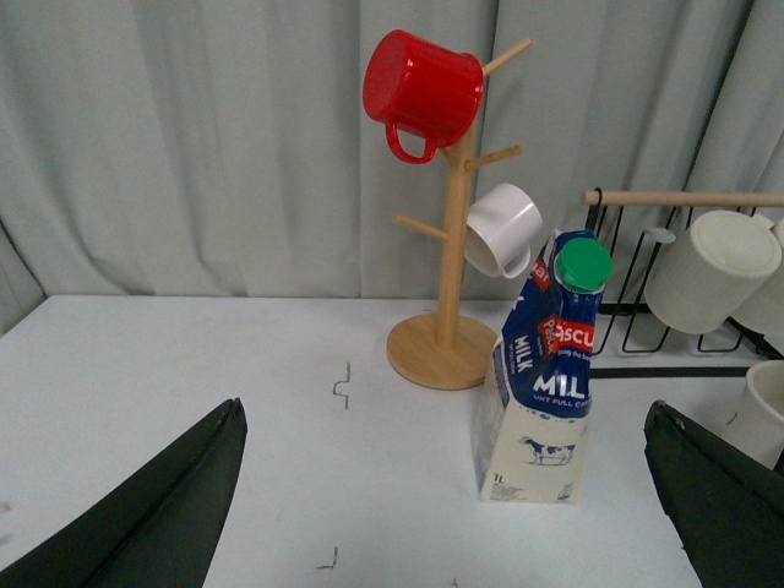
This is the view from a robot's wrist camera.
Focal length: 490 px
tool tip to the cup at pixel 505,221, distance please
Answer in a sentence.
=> The cup at pixel 505,221 is 37.6cm away.
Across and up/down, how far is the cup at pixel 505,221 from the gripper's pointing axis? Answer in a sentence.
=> It's 9.7cm right and 9.3cm down.
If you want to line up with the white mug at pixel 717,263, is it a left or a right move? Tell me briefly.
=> Right, judging by the image.
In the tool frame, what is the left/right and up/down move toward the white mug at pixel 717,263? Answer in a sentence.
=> Move the gripper 26.3cm right and 10.6cm down.
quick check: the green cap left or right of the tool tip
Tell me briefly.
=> Confirmed: right.
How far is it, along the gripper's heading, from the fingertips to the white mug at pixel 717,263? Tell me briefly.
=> Estimated 28.8cm.
